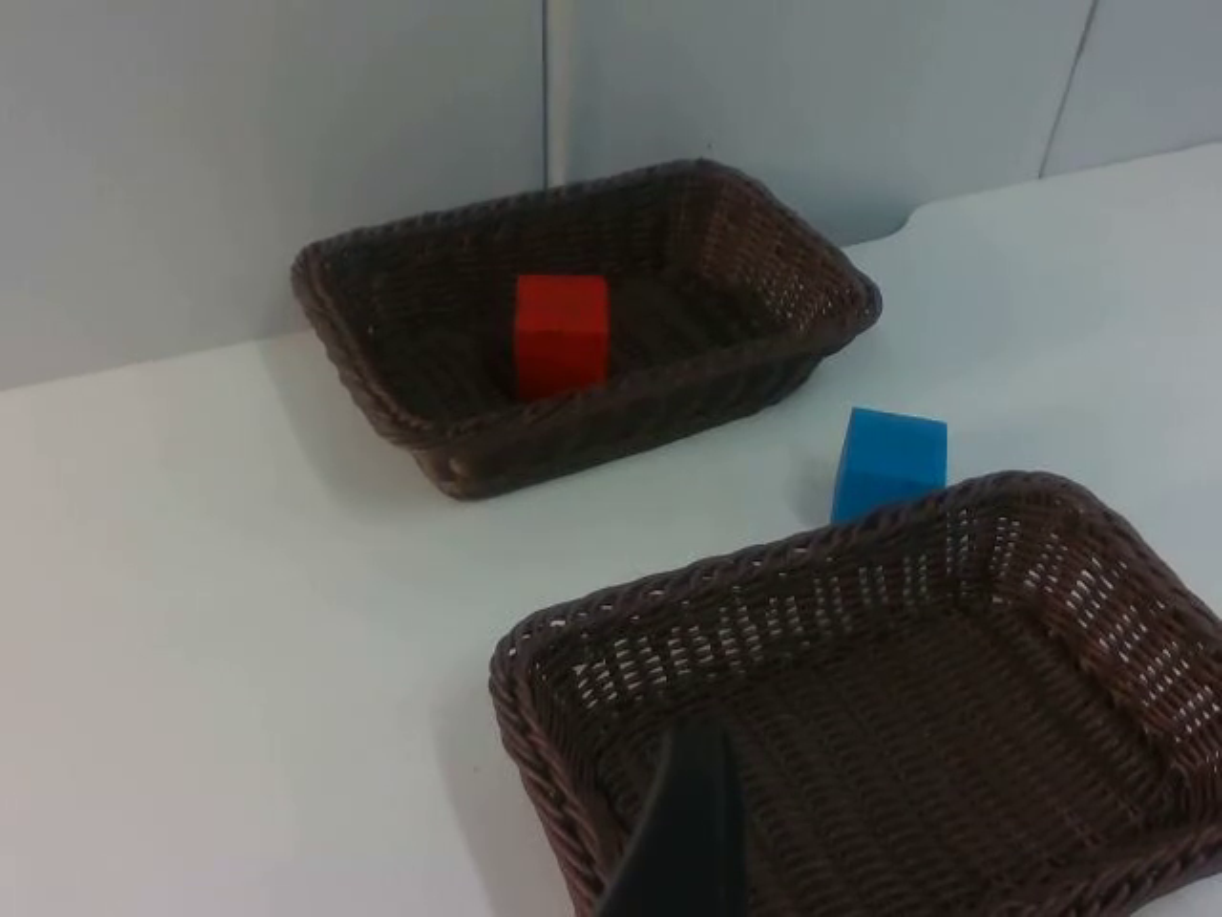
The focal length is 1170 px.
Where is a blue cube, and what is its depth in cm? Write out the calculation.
Pixel: (892, 457)
Endpoints: (840, 464), (946, 478)
Apparent size = √((946 - 840)² + (478 - 464)²) = 107 px
Physical size ≈ 5.1 cm
Depth = focal length × physical size / apparent size = 1170 × 5.1 / 107 = 55.8 cm
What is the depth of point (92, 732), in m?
0.499
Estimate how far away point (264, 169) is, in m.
0.632
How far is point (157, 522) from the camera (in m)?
0.591
